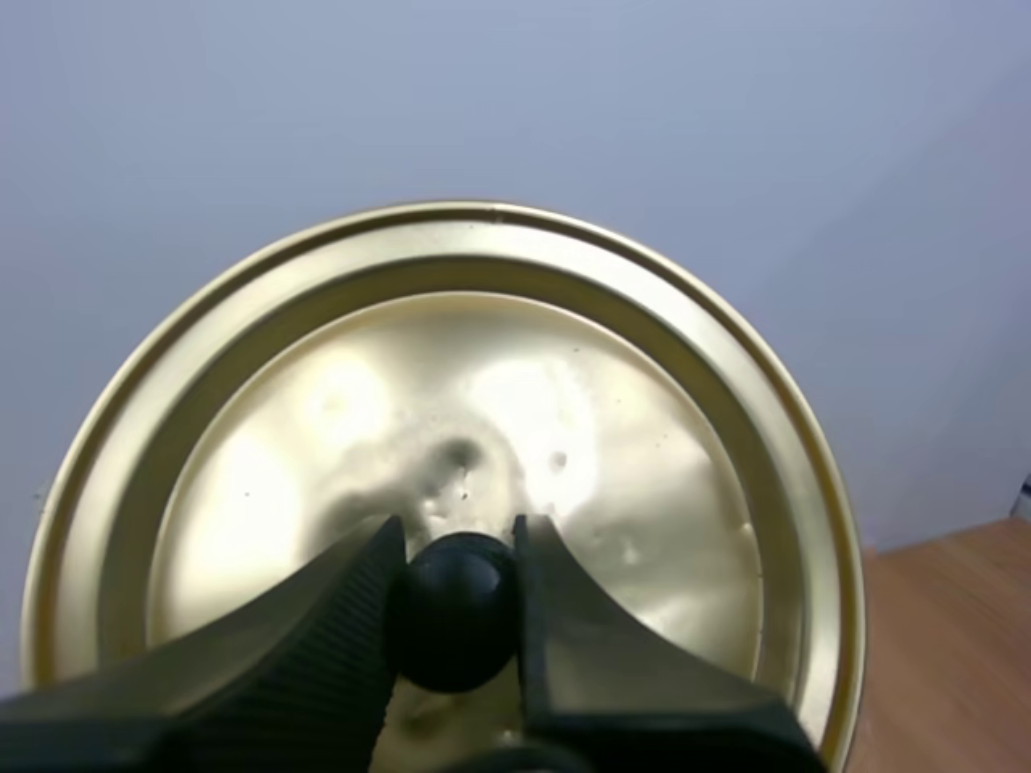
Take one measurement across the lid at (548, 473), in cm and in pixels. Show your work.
Real size ≈ 17.4 cm
Edges: (83, 426), (846, 504)
Size in pixels = √((846 - 83)² + (504 - 426)²) = 767 px
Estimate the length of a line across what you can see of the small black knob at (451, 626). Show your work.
Real size ≈ 2.8 cm
Edges: (451, 535), (451, 691)
Size in pixels = 691 - 535 = 156 px
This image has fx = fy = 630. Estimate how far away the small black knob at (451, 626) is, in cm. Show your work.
Depth = focal length × real size / size in pixels = 630 × 2.8 / 156 = 11.3 cm
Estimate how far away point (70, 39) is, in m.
0.28
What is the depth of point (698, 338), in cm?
15.5
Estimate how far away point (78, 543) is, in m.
0.14
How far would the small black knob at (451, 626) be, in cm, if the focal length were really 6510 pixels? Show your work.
Depth = focal length × real size / size in pixels = 6510 × 2.8 / 156 = 116.8 cm
